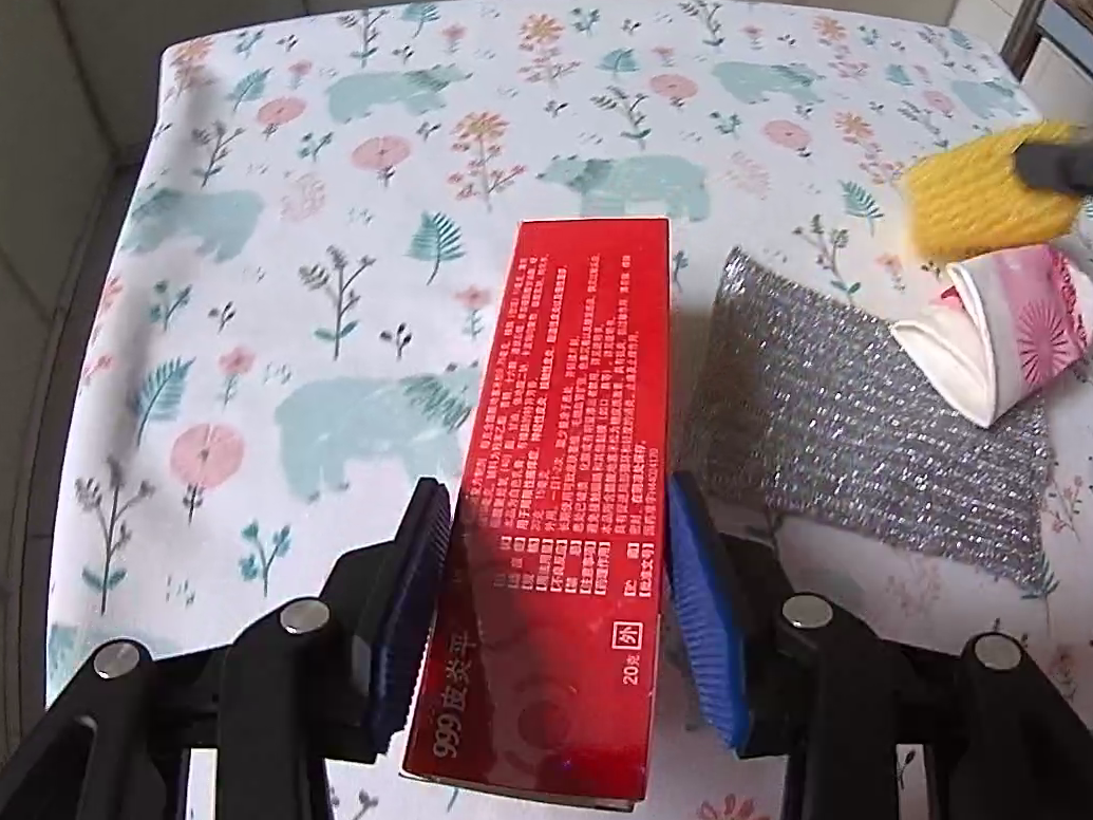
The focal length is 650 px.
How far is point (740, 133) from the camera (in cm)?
27.1
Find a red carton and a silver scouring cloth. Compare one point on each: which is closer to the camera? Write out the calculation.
Red carton: pixel (536, 692), depth ≈ 9.6 cm
Silver scouring cloth: pixel (812, 411), depth ≈ 18.0 cm
Compare the depths: 9.6 < 18.0
Closer: red carton
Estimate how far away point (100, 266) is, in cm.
77.6
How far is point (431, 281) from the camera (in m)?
0.209
